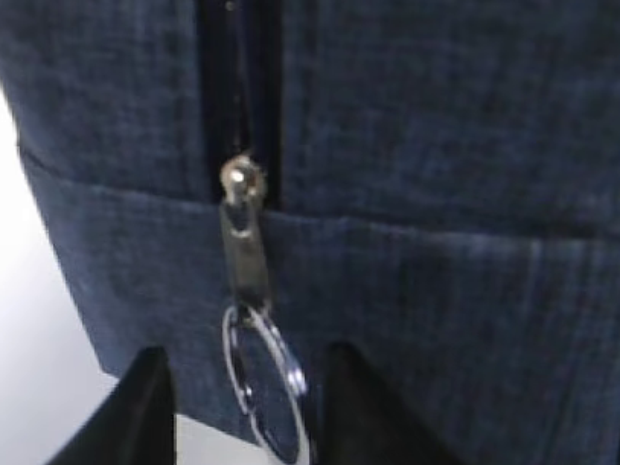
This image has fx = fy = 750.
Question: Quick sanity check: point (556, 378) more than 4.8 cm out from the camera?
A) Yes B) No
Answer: A)

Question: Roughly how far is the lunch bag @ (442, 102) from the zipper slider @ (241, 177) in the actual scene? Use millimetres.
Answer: 31 mm

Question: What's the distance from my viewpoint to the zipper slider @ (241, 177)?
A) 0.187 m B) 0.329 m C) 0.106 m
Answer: C)

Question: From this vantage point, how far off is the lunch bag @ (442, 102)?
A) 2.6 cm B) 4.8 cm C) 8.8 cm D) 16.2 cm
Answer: C)

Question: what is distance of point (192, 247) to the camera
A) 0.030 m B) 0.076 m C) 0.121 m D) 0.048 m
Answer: C)

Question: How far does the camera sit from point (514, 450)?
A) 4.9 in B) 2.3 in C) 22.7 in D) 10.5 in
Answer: A)

